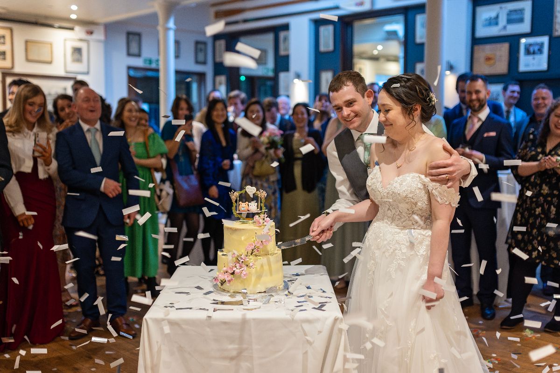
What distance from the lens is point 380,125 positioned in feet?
10.5

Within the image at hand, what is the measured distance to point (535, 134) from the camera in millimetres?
4285

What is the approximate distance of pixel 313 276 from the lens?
2.80 meters

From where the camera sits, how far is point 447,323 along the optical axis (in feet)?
7.65

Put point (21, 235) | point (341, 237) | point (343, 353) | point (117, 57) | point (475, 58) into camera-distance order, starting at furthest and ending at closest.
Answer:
point (117, 57) → point (475, 58) → point (341, 237) → point (21, 235) → point (343, 353)

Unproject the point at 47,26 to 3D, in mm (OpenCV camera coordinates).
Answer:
(-4954, -3410, 11781)

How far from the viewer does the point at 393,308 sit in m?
2.35

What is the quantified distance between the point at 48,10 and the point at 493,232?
32.8 feet

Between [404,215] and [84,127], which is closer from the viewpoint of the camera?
[404,215]

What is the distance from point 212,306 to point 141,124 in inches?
128

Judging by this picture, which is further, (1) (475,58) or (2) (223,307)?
(1) (475,58)

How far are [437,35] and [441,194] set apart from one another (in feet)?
13.1

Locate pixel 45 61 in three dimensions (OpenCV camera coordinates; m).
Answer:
(-5.02, -2.68, 11.84)

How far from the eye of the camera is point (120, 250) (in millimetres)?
4086

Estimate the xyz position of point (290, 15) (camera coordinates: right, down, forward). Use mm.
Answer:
(210, -3577, 11547)

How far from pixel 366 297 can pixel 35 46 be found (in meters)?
11.2

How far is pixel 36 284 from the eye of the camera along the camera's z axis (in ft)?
12.9

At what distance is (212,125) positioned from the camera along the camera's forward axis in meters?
5.41

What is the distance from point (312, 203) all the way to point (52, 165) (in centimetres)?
243

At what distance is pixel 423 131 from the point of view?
2473mm

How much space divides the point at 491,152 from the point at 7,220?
3.67 metres

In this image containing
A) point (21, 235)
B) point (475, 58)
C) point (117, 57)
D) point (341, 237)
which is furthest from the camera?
point (117, 57)

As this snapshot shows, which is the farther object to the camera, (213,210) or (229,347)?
(213,210)
